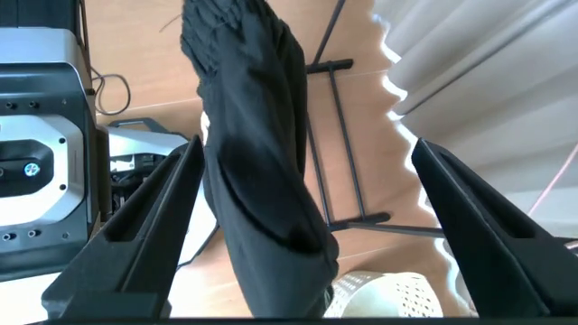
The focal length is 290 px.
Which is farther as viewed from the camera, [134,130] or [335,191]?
[335,191]

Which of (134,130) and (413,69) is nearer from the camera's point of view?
(134,130)

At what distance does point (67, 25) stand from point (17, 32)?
0.195 feet

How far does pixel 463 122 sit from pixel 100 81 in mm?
1579

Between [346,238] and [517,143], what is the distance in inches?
29.35

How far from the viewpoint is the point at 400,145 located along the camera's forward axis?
1.428 m

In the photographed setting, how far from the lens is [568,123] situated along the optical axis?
0.723m

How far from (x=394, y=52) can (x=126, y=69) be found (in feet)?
4.297

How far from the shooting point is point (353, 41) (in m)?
1.498

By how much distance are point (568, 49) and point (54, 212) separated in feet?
3.642

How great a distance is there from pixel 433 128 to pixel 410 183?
0.286 meters

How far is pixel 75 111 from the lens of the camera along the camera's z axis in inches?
16.55

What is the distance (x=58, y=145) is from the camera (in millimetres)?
393

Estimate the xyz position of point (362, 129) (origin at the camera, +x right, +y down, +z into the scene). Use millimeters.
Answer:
(383, -170, 1421)

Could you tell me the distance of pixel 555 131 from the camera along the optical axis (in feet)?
2.501

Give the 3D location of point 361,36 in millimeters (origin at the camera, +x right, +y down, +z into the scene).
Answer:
(406, -670, 1509)

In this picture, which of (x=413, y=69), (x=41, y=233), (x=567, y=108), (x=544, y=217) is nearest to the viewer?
(x=41, y=233)

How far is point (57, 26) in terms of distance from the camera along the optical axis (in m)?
0.408

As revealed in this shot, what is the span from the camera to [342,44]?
1489 mm

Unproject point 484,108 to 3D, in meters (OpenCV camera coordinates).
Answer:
(0.698, -0.194, 0.993)

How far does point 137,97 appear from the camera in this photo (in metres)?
1.342

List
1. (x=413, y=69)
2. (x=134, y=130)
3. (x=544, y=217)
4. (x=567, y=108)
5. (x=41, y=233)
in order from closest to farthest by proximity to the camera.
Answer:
(x=41, y=233)
(x=567, y=108)
(x=544, y=217)
(x=134, y=130)
(x=413, y=69)

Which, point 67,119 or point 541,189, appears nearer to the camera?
point 67,119
